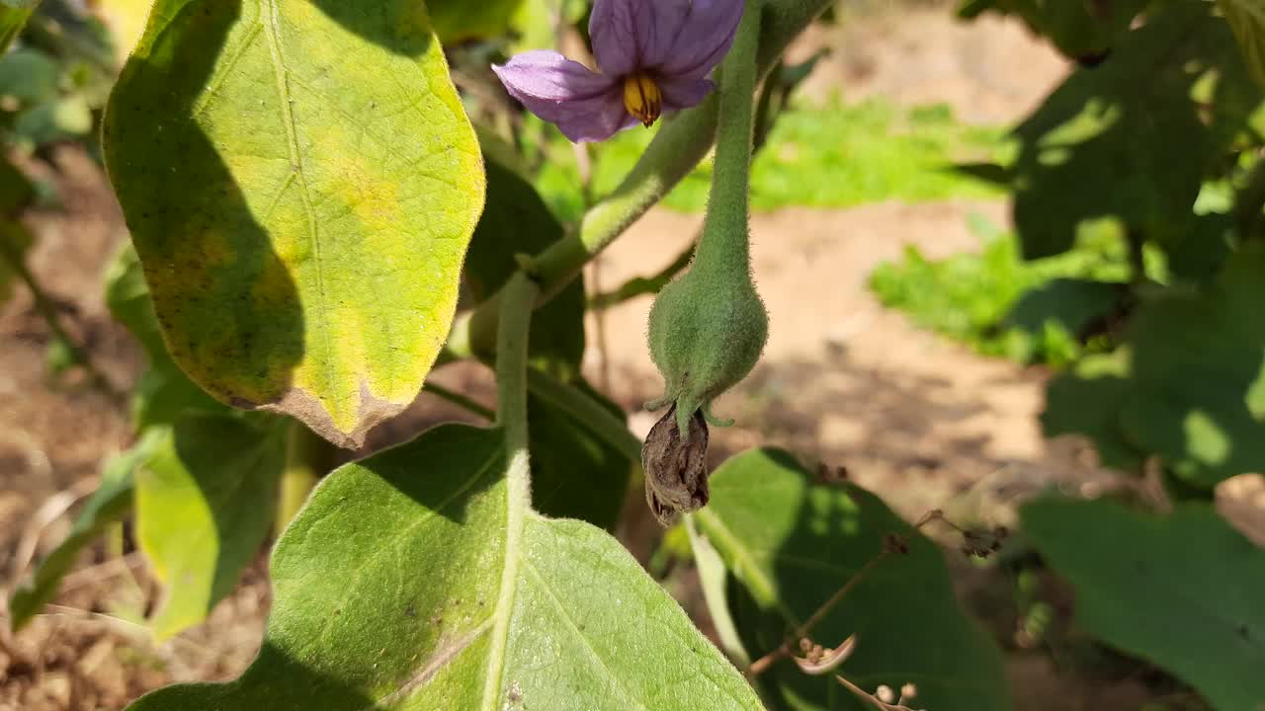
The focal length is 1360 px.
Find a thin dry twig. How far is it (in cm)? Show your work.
Location: (848, 588)
Edges: (749, 675), (947, 518)
Size in the image = sqrt((947 - 749)^2 + (675 - 518)^2) = 253 px
Physical size: about 4.6 cm
Depth = focal length * physical size / size in the image = 1360 * 4.6 / 253 = 24.7 cm
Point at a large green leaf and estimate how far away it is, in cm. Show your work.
Location: (461, 602)
Edges: (274, 582), (749, 688)
Size in the image = sqrt((749 - 274)^2 + (688 - 582)^2) = 487 px
Physical size: about 7.0 cm
Depth = focal length * physical size / size in the image = 1360 * 7.0 / 487 = 19.5 cm
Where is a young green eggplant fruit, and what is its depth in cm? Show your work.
Location: (708, 332)
Edges: (682, 435), (732, 238)
Size in the image = sqrt((732 - 682)^2 + (435 - 238)^2) = 203 px
Physical size: about 2.8 cm
Depth = focal length * physical size / size in the image = 1360 * 2.8 / 203 = 18.8 cm
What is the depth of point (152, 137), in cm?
17.9
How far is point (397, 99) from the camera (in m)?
0.181
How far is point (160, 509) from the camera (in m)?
0.299
